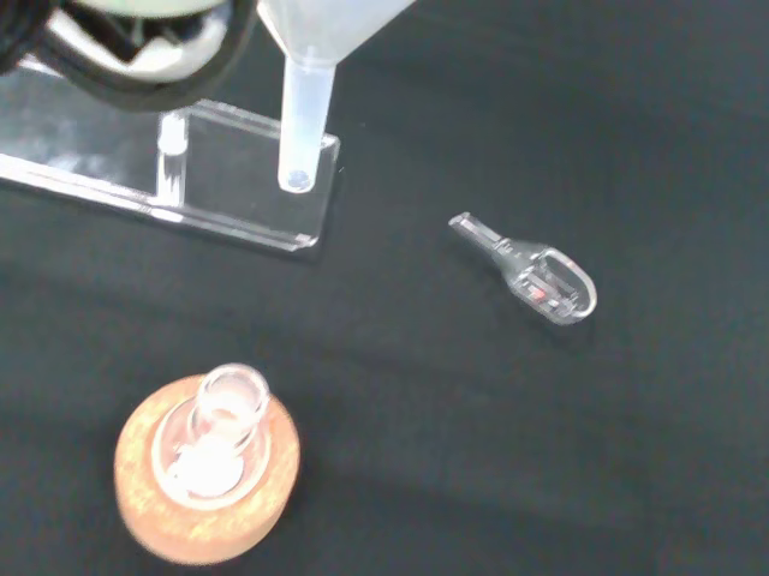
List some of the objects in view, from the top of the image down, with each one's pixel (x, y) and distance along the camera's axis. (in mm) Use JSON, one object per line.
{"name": "clear acrylic stand", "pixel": [209, 166], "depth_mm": 463}
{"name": "clear glass flask", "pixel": [543, 277], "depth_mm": 466}
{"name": "clear glass flask", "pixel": [212, 449], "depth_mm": 308}
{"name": "round cork stand", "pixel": [173, 532], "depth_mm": 305}

